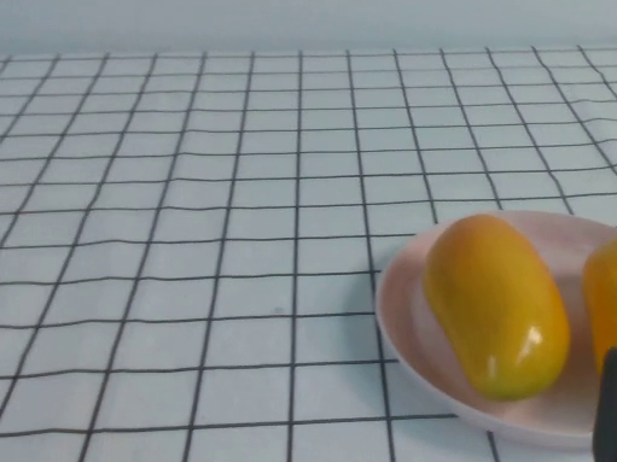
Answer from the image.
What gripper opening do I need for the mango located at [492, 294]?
~62 millimetres
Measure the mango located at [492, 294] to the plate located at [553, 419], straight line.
~66 millimetres
